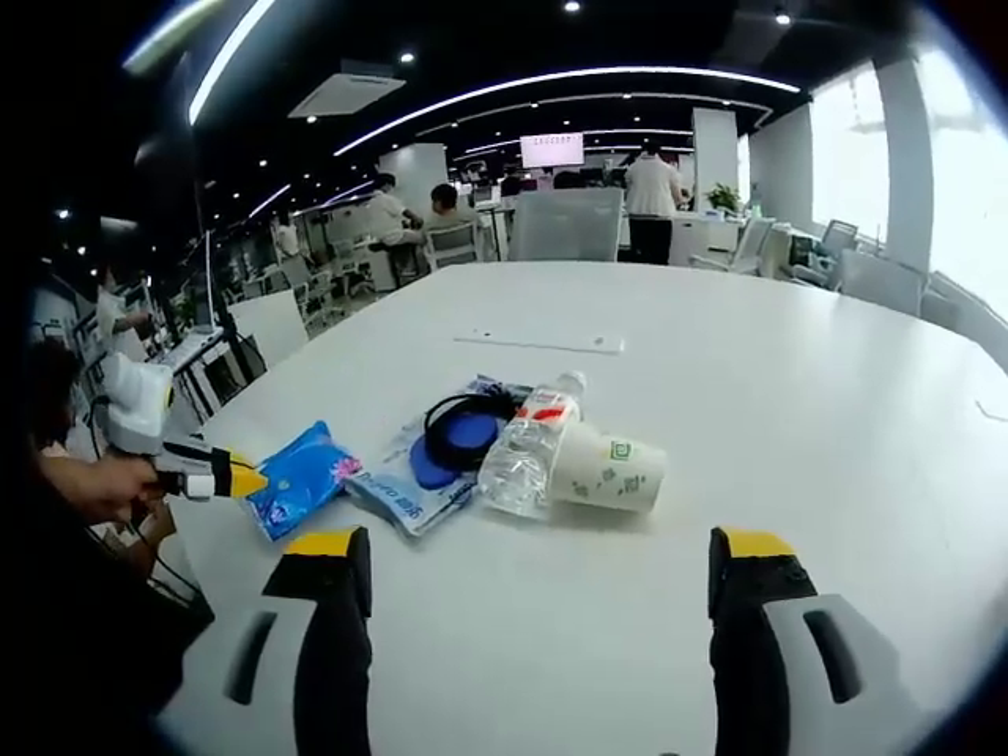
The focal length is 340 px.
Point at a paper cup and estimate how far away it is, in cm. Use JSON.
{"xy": [600, 468], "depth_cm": 25.4}
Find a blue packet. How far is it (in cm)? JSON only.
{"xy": [306, 473], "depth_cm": 29.4}
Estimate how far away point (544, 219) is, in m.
1.14
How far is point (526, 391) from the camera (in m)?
0.41
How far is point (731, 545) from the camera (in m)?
0.08
